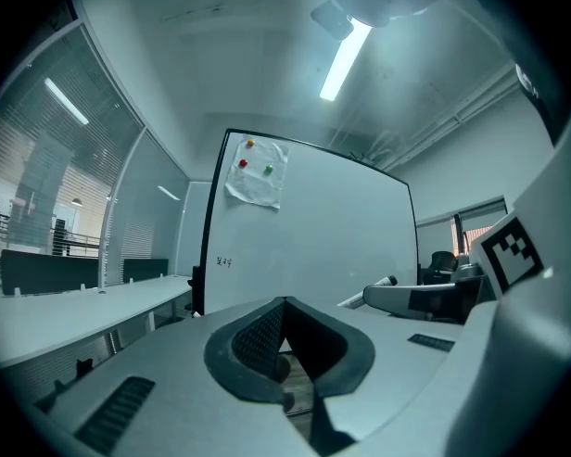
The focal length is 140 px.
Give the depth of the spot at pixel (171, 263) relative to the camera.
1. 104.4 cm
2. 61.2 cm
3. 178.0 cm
3
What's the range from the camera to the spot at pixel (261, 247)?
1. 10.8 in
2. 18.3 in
2
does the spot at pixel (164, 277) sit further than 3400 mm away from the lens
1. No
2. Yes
1
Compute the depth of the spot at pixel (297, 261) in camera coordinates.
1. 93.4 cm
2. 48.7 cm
2
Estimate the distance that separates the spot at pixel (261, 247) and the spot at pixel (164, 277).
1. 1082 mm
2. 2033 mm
2
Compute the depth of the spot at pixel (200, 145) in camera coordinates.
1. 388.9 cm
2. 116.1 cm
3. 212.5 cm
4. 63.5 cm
3
